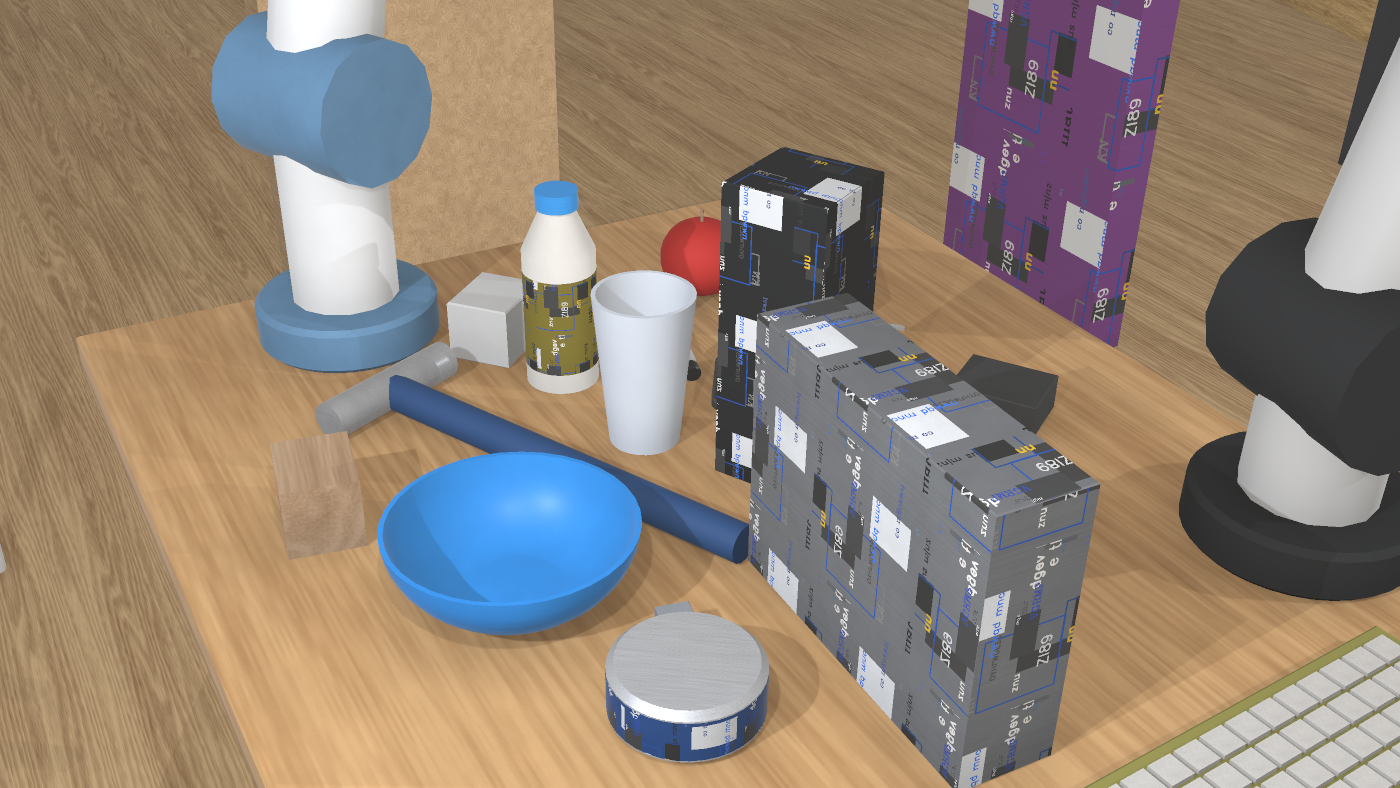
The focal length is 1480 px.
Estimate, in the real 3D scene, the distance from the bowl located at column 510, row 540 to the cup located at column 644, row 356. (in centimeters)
Approximately 14.6 cm.
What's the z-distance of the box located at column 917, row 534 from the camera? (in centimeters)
Approximately 70.9 cm.
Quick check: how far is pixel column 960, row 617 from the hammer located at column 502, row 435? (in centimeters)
Around 38.2 cm.
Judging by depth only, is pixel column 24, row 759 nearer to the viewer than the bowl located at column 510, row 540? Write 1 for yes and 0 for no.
0
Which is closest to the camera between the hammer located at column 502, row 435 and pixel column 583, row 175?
The hammer located at column 502, row 435 is nearer.
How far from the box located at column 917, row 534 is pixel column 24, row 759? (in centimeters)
Roughly 154.4 cm in a straight line.
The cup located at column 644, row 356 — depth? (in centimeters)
The cup located at column 644, row 356 sits about 94.5 cm away.
